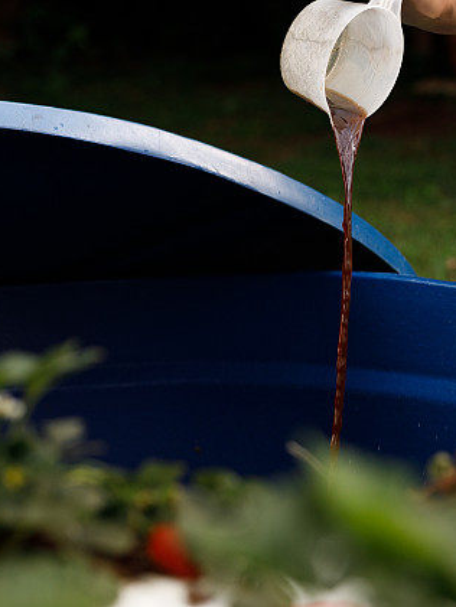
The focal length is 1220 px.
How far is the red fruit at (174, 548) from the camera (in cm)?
70.9
